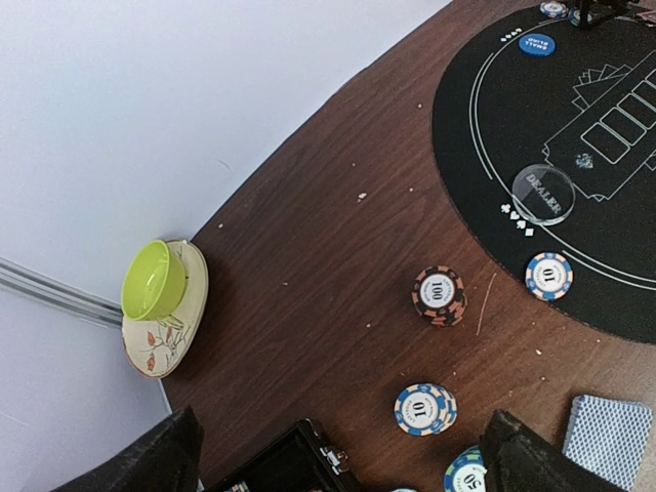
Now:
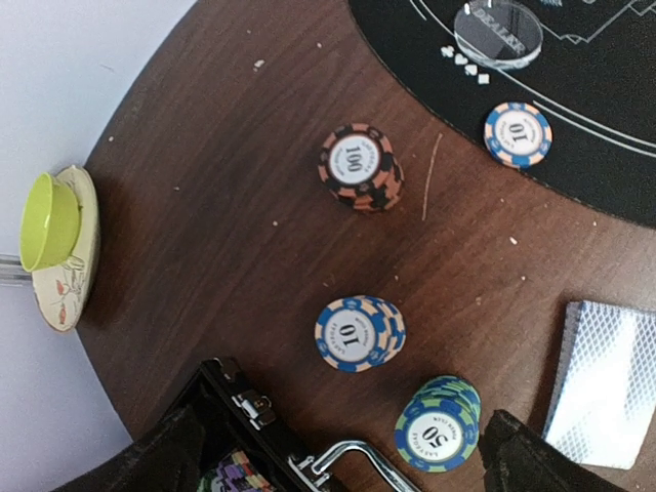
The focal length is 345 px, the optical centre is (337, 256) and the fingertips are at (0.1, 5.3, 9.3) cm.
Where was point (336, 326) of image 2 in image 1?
[411, 402]
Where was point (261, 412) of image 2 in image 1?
[341, 462]
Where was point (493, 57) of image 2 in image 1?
[537, 216]
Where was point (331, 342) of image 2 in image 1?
[405, 414]
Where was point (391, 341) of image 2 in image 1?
[447, 417]
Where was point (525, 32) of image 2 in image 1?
[562, 195]
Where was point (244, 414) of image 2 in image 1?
[328, 462]
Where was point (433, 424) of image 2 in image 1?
[472, 472]
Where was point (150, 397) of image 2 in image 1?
[230, 444]
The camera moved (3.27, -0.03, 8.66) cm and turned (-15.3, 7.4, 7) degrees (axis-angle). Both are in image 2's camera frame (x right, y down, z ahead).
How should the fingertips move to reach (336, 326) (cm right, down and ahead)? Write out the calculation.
Match in image 1: (411, 402)
Lens distortion: too large to triangulate
Depth ≈ 18.2 cm
Right of the camera = (x - centre x) * depth / focal length = (336 - 337) * 18.2 / 345 = -0.1 cm
Down from the camera = (y - centre y) * depth / focal length = (326 - 256) * 18.2 / 345 = 3.7 cm
Offset = (right, down, depth) - fingertips = (-0.1, 3.7, 18.2) - (0.1, 5.3, 9.3) = (-0.2, -1.6, 8.9) cm
Between the fingers? no
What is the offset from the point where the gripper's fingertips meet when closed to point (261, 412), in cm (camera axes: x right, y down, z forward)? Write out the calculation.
Match in image 1: (341, 462)
Lens distortion: too large to triangulate
Depth ≈ 19.7 cm
Right of the camera ≈ -4.7 cm
Down from the camera ≈ 9.8 cm
Offset = (right, down, depth) - fingertips = (-4.7, 9.8, 19.7) - (0.1, 5.3, 9.3) = (-4.8, 4.5, 10.4) cm
Between the fingers? no
